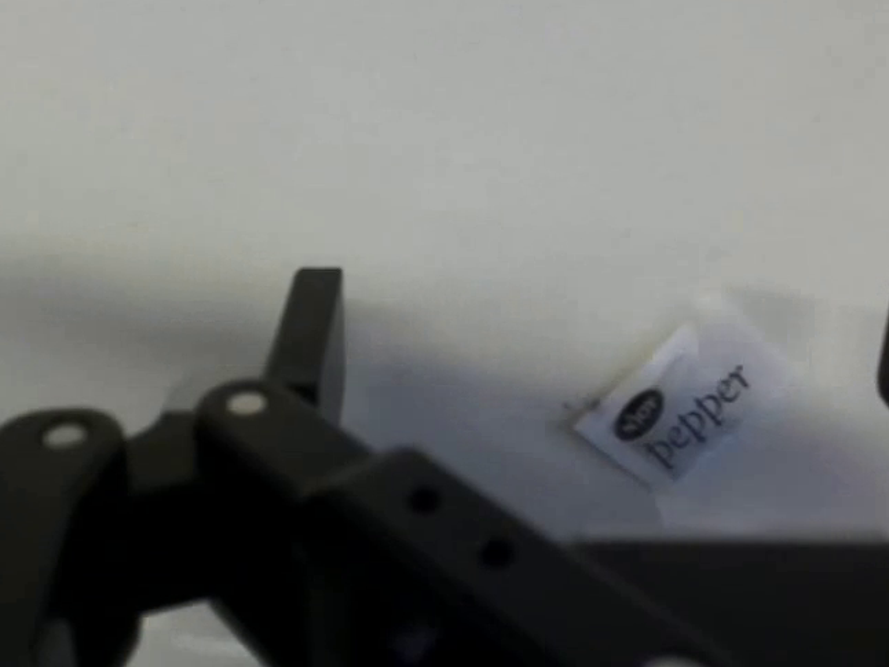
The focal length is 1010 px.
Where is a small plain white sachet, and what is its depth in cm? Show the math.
Position in the image: (716, 376)
Edge pixels: (620, 466), (757, 334)
Apparent size = √((757 − 620)² + (466 − 334)²) = 190 px
True size ≈ 3.8 cm
Distance from the camera = focal length × true size / apparent size = 1010 × 3.8 / 190 = 20.2 cm
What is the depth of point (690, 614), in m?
0.085
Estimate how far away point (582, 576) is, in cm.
7.9
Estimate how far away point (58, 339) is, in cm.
19.2
